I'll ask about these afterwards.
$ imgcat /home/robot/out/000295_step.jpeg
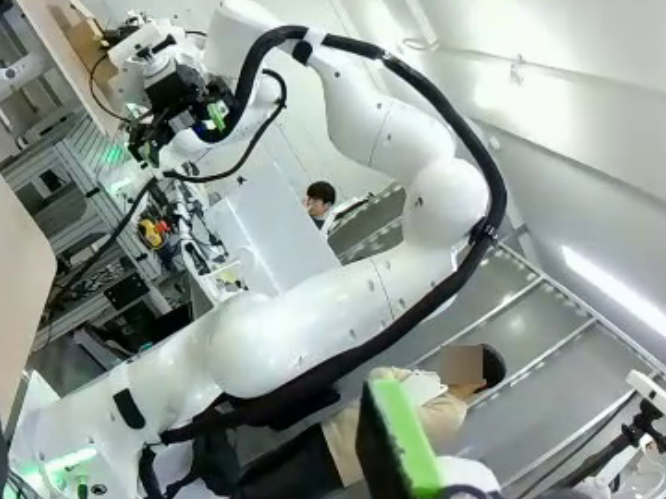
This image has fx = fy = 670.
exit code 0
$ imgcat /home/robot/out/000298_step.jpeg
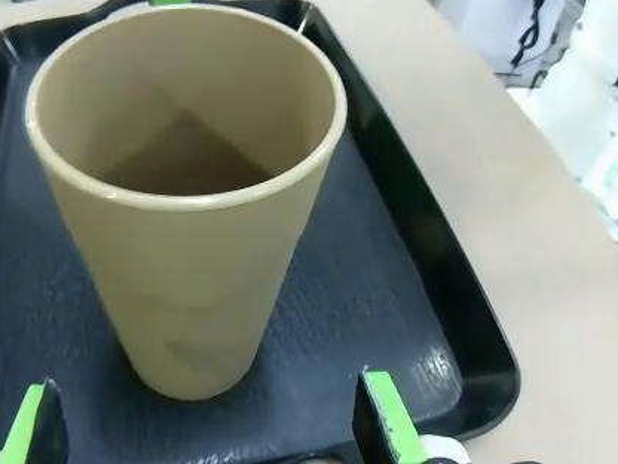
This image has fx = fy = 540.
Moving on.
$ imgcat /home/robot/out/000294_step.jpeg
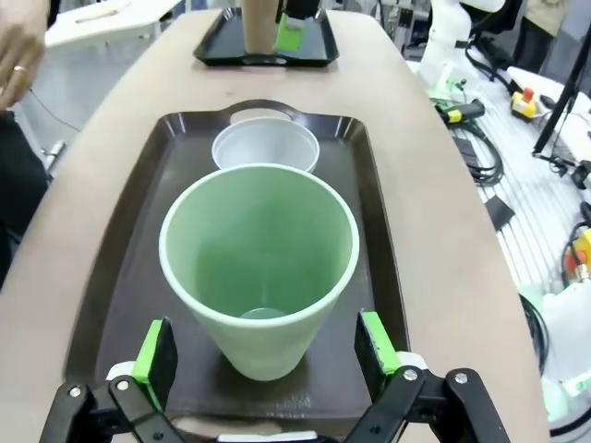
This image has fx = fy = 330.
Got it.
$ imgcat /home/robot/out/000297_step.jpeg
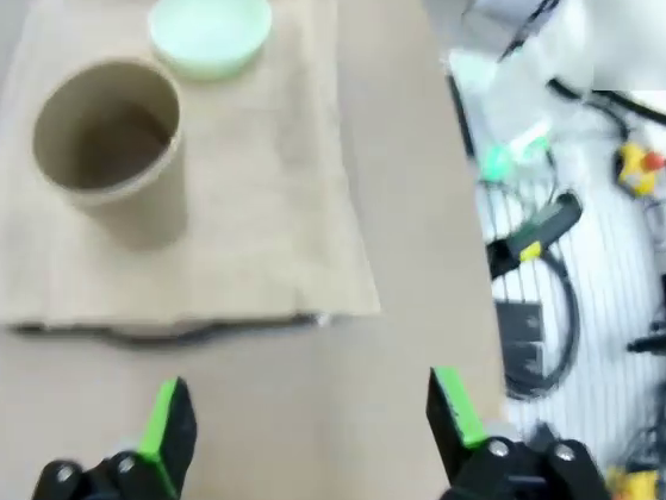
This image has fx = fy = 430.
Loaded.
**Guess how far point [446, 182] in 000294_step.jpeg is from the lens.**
0.42 meters

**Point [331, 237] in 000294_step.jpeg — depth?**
0.15 meters

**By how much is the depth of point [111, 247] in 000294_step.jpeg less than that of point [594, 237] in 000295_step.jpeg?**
3.71 meters

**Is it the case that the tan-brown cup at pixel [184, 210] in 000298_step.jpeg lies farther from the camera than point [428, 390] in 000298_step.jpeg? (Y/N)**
N

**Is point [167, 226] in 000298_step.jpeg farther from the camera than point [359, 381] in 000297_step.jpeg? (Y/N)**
N

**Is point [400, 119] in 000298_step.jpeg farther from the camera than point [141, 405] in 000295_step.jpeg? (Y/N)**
N

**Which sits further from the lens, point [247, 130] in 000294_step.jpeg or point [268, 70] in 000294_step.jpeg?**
point [268, 70] in 000294_step.jpeg

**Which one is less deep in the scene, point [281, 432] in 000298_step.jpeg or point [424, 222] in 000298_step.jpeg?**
point [281, 432] in 000298_step.jpeg

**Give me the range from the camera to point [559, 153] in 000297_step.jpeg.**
0.63 meters

